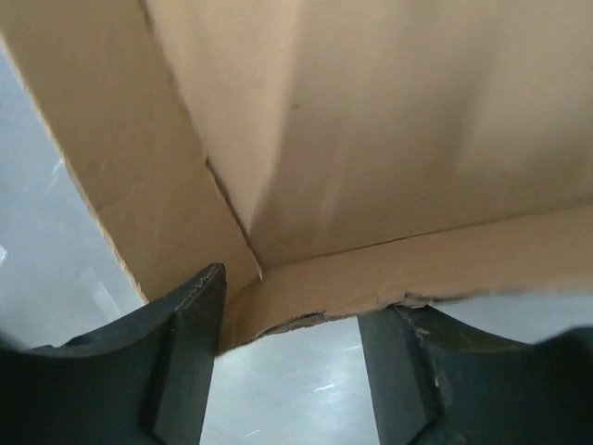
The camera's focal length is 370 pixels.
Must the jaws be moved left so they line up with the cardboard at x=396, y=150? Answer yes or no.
no
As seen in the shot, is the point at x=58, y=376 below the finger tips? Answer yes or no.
yes
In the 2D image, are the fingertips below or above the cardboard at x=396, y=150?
below
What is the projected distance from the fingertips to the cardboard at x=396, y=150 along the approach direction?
26 millimeters
